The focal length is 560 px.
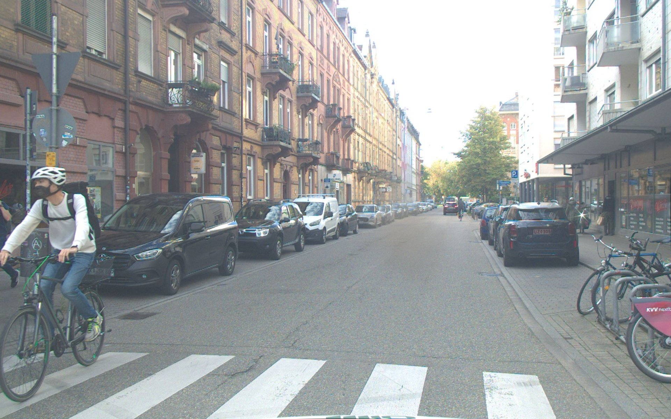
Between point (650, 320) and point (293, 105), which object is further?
point (293, 105)

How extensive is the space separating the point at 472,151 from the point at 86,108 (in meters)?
60.2

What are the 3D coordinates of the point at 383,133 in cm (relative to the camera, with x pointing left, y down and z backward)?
(-581, -947, -7746)

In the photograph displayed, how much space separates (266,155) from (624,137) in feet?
55.3

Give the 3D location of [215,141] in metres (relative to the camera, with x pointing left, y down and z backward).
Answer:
(5.25, -2.59, -23.65)

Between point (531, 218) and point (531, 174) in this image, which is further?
point (531, 174)

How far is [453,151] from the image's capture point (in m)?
69.9

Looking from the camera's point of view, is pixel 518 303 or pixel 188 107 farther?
pixel 188 107

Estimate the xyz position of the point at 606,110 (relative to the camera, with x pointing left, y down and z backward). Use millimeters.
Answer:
(-11079, -3813, -23576)

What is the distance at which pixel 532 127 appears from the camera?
49.7 metres

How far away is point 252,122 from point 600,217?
16.5 metres

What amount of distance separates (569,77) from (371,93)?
134 feet

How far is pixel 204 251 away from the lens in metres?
11.4

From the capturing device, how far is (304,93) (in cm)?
3575

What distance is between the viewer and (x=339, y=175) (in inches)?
1705

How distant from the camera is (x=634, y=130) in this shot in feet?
54.6

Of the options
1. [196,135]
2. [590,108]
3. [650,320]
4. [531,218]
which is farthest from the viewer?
[590,108]

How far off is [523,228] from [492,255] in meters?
3.62

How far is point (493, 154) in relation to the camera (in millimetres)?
70337

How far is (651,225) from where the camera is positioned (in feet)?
63.3

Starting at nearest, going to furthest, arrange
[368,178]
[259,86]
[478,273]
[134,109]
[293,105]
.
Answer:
[478,273] → [134,109] → [259,86] → [293,105] → [368,178]

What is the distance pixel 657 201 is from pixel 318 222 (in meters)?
11.9

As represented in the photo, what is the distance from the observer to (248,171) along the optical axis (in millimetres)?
27893
